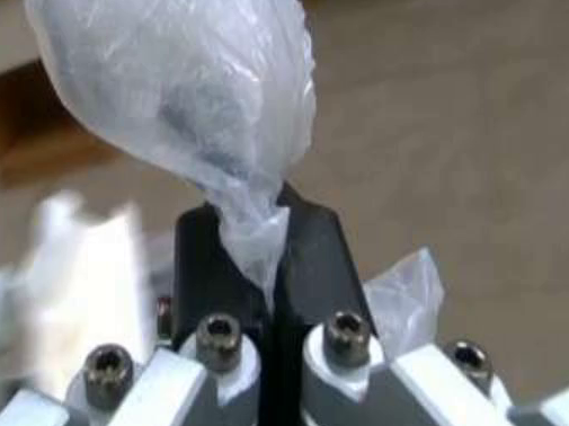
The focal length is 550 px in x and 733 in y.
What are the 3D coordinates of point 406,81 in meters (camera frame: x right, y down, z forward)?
(0.278, -0.233, 1.346)

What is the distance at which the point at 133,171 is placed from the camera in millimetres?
1430

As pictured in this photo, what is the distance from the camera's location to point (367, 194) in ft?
3.650

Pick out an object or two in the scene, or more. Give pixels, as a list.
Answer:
- crumpled clear plastic bag (174,51)

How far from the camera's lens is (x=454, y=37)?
1419 mm

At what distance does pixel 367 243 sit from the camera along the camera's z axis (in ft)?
3.331

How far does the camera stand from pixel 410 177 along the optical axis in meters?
1.109

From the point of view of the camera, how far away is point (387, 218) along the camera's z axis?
1.048 m

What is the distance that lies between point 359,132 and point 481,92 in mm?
254

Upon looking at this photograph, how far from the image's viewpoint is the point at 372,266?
97.5 cm

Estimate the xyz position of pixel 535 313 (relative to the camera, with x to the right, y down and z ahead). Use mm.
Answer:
(346, 105, 835)

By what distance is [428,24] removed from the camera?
1.510 metres

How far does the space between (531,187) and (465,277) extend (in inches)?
7.78
